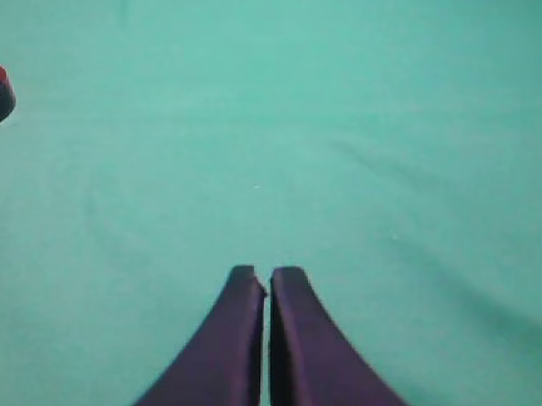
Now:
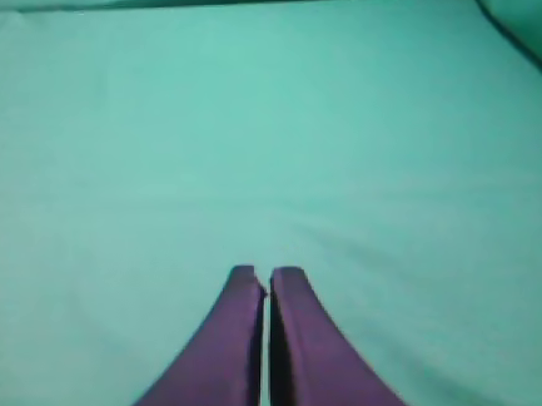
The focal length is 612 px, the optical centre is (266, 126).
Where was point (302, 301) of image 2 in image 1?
on the gripper
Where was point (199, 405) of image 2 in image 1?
on the gripper
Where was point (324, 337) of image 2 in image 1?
on the gripper
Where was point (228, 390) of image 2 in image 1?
on the gripper
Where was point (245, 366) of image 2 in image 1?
on the gripper
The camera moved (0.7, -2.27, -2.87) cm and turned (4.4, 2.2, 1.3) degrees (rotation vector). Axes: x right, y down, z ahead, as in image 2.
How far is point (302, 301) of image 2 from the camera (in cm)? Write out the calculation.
Same point in image 1: it moves with the camera, so can't triangulate
Depth ≈ 9.9 cm
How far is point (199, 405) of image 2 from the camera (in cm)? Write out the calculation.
Same point in image 1: it moves with the camera, so can't triangulate
Depth ≈ 7.0 cm
